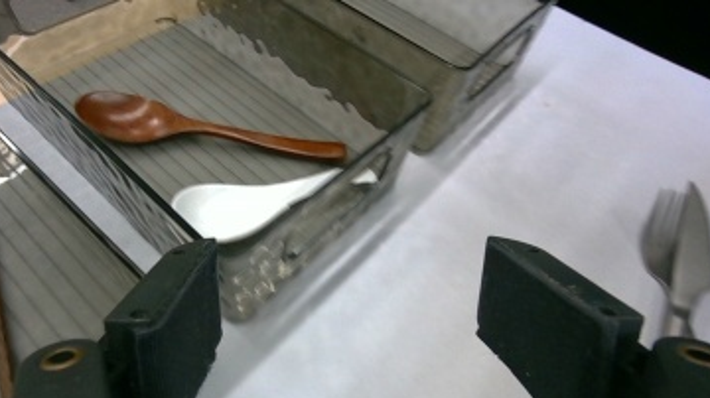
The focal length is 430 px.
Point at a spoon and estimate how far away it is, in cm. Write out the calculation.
Pixel: (127, 117)
Endpoints: (76, 110), (345, 154)
Size in the image = √((345 - 76)² + (154 - 110)²) = 273 px
Physical size ≈ 17.8 cm
Depth = focal length × physical size / size in the image = 430 × 17.8 / 273 = 28.0 cm
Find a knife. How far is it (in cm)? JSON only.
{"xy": [693, 270], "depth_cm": 27.9}
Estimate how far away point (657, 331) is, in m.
0.259
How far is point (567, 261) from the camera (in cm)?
28.0
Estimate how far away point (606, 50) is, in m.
0.421
